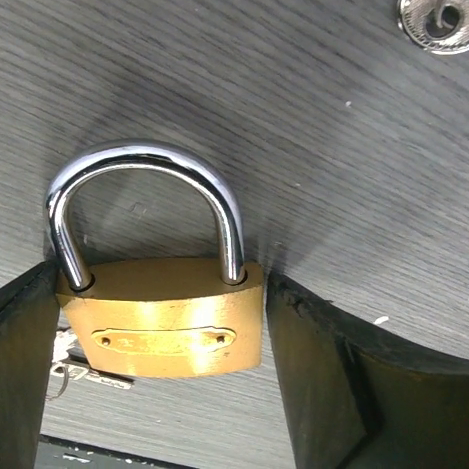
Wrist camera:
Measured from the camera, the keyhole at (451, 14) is 9 cm away.
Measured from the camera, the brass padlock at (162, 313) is 13 cm away.
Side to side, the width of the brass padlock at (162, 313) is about 5 cm.
